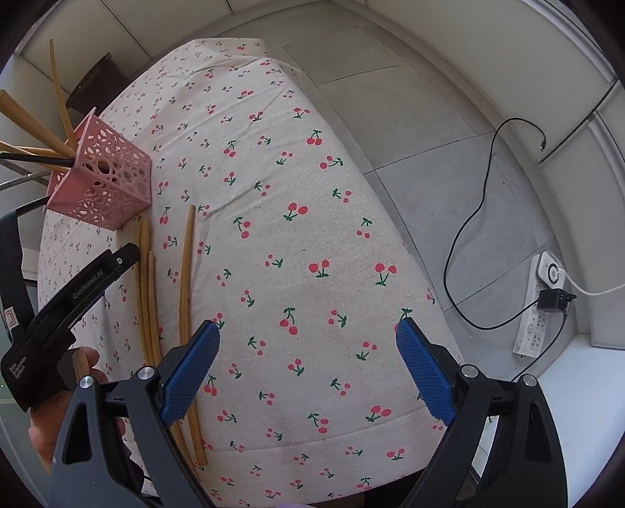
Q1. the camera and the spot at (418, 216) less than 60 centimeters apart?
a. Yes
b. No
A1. a

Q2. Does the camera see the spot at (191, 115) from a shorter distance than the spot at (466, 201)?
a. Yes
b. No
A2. a

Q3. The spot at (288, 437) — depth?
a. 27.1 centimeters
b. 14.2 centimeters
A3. b

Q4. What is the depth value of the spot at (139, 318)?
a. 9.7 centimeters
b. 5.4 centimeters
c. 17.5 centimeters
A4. c

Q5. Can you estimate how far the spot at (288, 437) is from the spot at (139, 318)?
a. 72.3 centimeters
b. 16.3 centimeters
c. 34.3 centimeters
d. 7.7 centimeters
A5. b

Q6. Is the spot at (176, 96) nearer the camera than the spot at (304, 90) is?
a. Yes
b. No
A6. a

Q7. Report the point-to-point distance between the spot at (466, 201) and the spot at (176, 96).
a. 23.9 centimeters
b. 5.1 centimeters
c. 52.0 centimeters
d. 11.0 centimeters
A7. c

